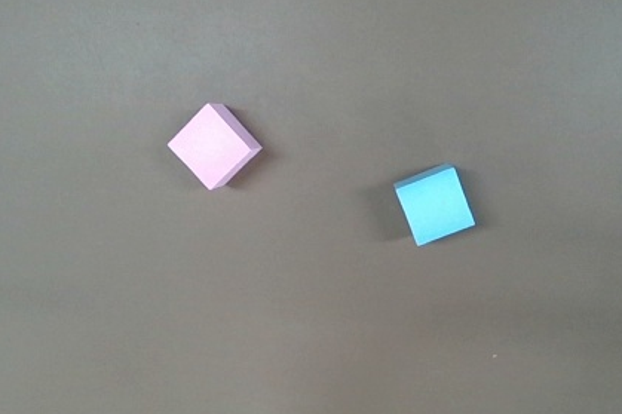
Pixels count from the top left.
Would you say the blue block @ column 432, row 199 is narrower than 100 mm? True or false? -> true
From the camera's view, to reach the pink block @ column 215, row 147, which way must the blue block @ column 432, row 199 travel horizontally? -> left
